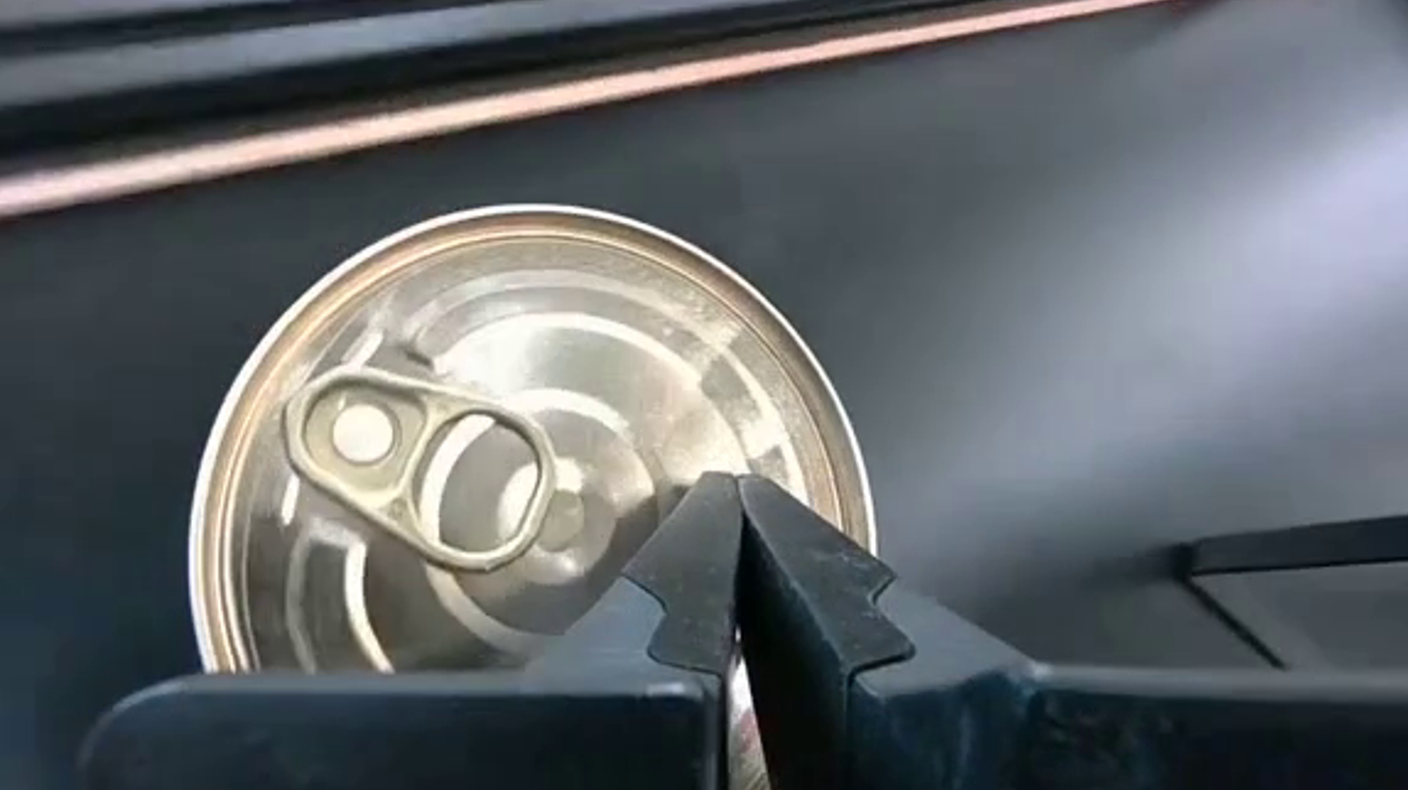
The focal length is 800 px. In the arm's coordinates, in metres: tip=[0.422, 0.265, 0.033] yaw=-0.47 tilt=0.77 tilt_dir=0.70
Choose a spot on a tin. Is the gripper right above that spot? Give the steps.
Tin: at (528, 469)
Going straight down, the gripper lands at: (645, 552)
Error right in the picture ≈ -0.027 m
Error up in the picture ≈ 0.007 m
Picture right, in the arm's axes = (cos(yaw), sin(yaw)) = (cos(-0.47), sin(-0.47)) = (0.892, -0.453)
Picture up, in the arm's axes = (-sin(yaw), cos(yaw)) = (0.453, 0.892)
Move = error right × picture right + error up × picture up = -0.027 × (0.892, -0.453) + 0.007 × (0.453, 0.892) = (-0.021, 0.018) m
Goal = tip + move = (0.422, 0.265) + (-0.021, 0.018) = (0.401, 0.283) m
Length of the move = √((-0.021)² + 0.018²) = 0.028 m
Lined up (within 0.02 m)? 0.028 ≥ 0.02, so no
